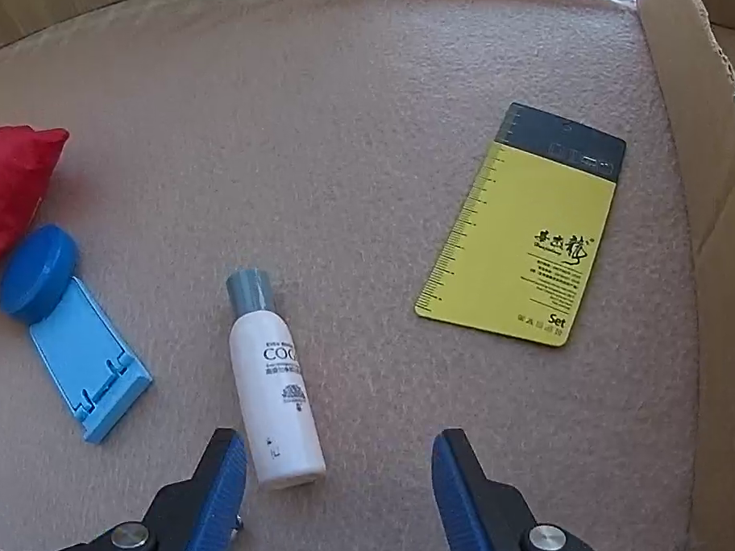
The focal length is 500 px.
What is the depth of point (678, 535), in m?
0.11
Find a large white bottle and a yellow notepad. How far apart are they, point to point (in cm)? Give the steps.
Large white bottle: pixel (269, 385), depth ≈ 14.9 cm
Yellow notepad: pixel (516, 261), depth ≈ 15.8 cm
Offset across the image ≈ 8.9 cm
Depth offset = 15.8 - 14.9 = 0.9 cm
Straight-line distance = √(offset across the image² + depth offset²) = √(8.9² + 0.9²) = 8.9 cm
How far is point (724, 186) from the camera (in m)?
0.11
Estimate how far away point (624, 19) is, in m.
0.19
